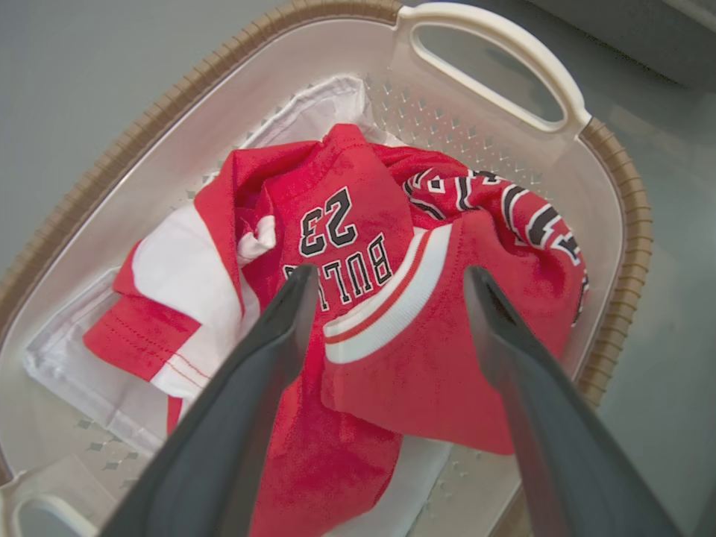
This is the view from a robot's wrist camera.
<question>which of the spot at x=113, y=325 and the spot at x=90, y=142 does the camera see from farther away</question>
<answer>The spot at x=90, y=142.</answer>
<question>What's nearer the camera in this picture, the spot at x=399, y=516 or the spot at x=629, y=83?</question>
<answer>The spot at x=399, y=516.</answer>
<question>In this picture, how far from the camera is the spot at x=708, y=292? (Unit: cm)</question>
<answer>33.7 cm.</answer>
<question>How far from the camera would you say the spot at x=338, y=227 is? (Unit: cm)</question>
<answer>21.5 cm.</answer>
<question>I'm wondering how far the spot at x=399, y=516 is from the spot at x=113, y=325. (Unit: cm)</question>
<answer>19.2 cm.</answer>
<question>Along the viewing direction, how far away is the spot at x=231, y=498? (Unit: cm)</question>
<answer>5.6 cm.</answer>
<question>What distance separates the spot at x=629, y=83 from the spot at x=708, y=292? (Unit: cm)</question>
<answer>24.6 cm.</answer>
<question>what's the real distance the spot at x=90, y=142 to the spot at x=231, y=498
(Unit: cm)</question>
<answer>44.3 cm.</answer>
